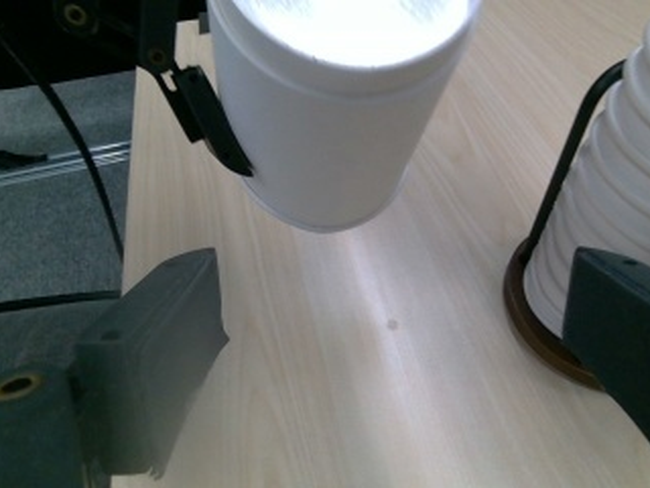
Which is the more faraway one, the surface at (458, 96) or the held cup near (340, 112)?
That's the surface at (458, 96).
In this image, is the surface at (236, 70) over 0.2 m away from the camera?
nope
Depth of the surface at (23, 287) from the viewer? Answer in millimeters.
1129 mm, roughly.
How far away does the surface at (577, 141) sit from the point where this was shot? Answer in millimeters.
It's roughly 192 mm from the lens.
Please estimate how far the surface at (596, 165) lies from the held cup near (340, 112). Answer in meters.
Around 0.120 m, point to point.
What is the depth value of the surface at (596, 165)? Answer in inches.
Looks like 6.8 in.
